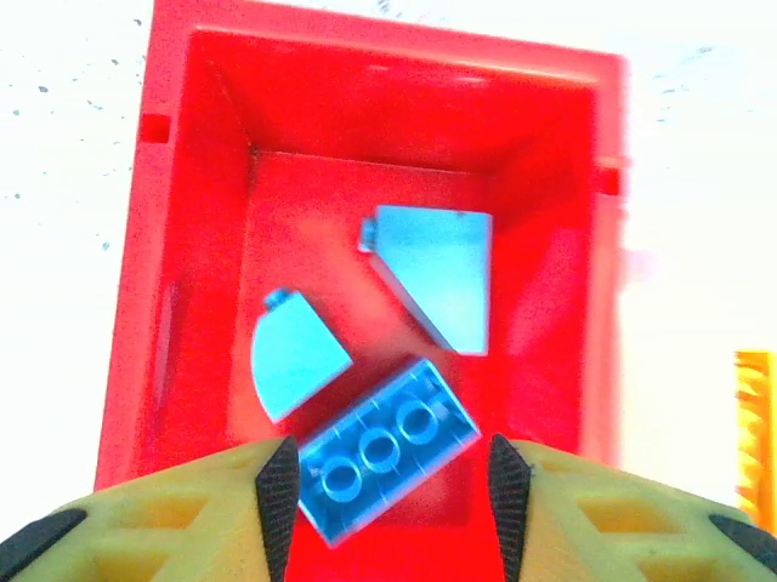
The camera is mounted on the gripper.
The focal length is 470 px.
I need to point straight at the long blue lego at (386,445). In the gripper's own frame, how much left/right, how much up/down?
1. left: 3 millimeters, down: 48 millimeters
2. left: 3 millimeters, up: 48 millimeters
1. left: 3 millimeters, down: 48 millimeters
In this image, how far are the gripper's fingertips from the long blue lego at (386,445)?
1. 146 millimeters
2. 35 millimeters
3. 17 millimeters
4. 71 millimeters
4. 71 millimeters
